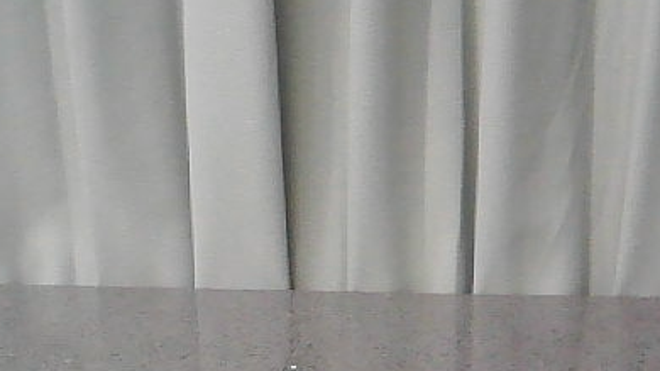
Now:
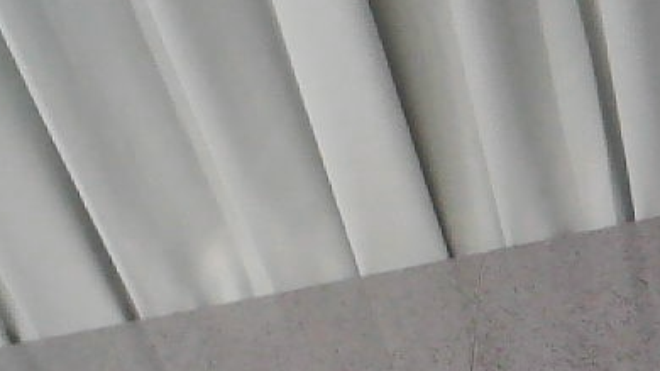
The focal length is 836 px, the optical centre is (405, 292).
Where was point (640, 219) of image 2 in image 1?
[477, 293]
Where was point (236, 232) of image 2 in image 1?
[76, 215]
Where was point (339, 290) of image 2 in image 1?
[168, 294]
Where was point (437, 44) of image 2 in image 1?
[327, 82]
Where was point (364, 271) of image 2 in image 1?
[200, 285]
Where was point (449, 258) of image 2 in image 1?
[289, 289]
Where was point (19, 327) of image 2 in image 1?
out of view
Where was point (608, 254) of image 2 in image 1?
[441, 311]
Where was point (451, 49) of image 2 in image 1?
[338, 90]
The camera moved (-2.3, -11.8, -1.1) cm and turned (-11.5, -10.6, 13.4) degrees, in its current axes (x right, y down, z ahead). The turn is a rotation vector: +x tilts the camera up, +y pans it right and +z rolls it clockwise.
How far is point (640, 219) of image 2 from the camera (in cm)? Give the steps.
Same point in image 1: (477, 293)
Lens distortion: small
With the camera's turn undone = (477, 293) rotated by (11.5, 10.6, -13.4) degrees = (618, 84)
Shift in y = 84 - 219 = -135 px
Pixels from centre = 84 - 292 = -208 px
Depth = (focal length × move down - pixels from centre × move ahead) / shift = (836 × (-11.8) - (-208) × (-1.1)) / (-135) = (-9864.8 - 228.8) / (-135) = -10093.6 / (-135) = 74.8 cm
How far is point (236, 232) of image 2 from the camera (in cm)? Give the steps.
Same point in image 1: (76, 215)
Lens distortion: small
With the camera's turn undone = (76, 215) rotated by (11.5, 10.6, -13.4) degrees = (209, 111)
Shift in y = 111 - 232 = -121 px
Pixels from centre = 111 - 292 = -181 px
Depth = (focal length × move down - pixels from centre × move ahead) / shift = (836 × (-11.8) - (-181) × (-1.1)) / (-121) = (-9864.8 - 199.1) / (-121) = -10063.9 / (-121) = 83.2 cm
